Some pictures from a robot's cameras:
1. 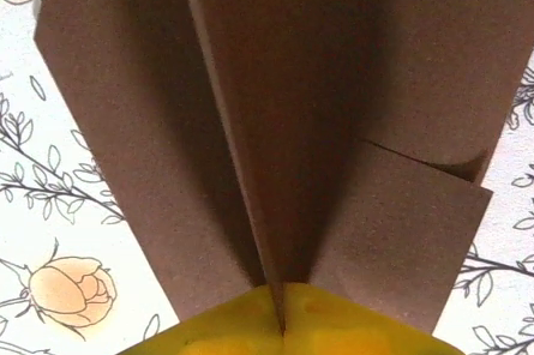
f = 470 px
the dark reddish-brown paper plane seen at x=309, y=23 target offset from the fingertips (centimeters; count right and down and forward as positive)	[+0.5, -5.2, +2.3]
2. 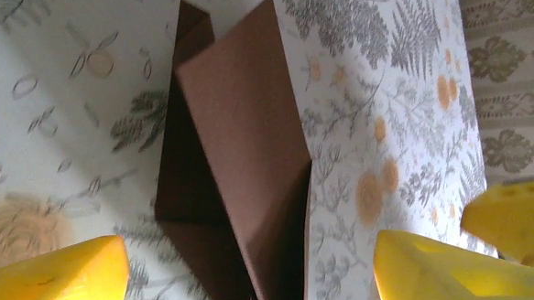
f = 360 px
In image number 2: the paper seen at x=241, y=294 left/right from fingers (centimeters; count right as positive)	-0.3
